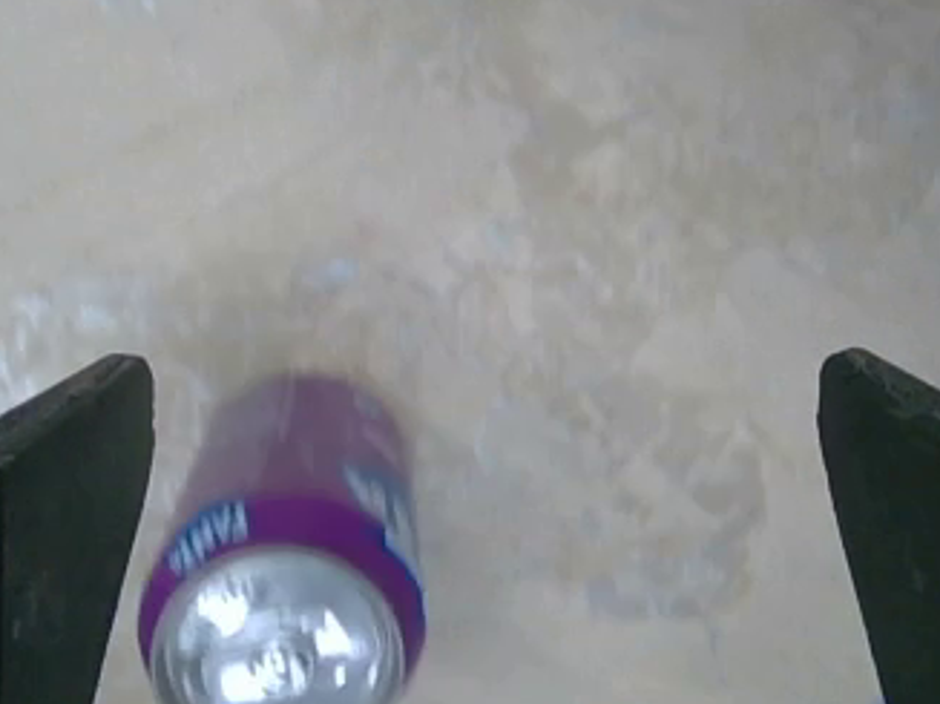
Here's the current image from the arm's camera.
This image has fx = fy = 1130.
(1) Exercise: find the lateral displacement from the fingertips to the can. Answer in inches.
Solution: 1.8 inches to the left
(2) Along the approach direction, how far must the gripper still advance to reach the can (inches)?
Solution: 0.3 inches
